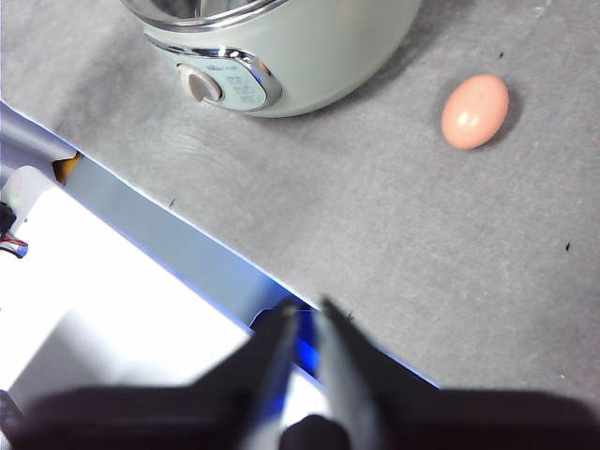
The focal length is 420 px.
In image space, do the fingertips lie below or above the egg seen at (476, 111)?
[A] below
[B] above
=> [A] below
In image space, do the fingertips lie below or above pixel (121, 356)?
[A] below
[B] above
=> [B] above
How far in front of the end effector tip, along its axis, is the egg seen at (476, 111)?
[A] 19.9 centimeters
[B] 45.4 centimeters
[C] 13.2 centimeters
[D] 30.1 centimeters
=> [A] 19.9 centimeters
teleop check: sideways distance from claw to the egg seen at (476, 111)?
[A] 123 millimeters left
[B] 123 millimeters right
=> [B] 123 millimeters right
